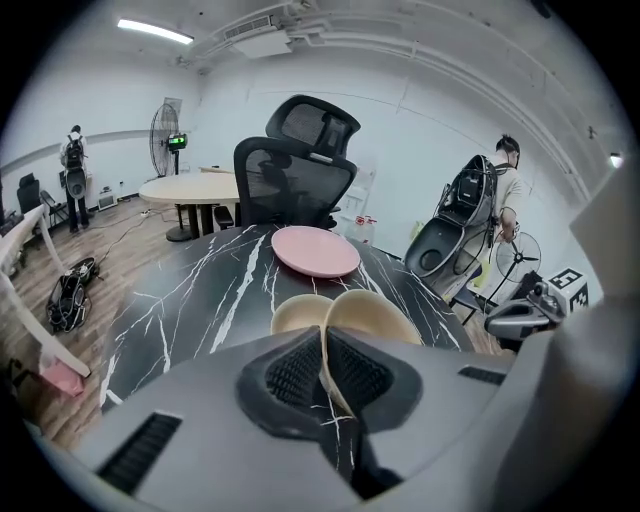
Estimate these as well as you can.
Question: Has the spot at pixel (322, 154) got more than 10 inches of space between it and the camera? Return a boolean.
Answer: True

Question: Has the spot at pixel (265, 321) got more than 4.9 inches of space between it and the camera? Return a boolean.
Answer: True

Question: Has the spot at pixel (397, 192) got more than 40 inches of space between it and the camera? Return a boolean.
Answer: True

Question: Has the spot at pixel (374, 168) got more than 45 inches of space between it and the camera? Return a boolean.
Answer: True

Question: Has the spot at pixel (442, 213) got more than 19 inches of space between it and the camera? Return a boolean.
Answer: True

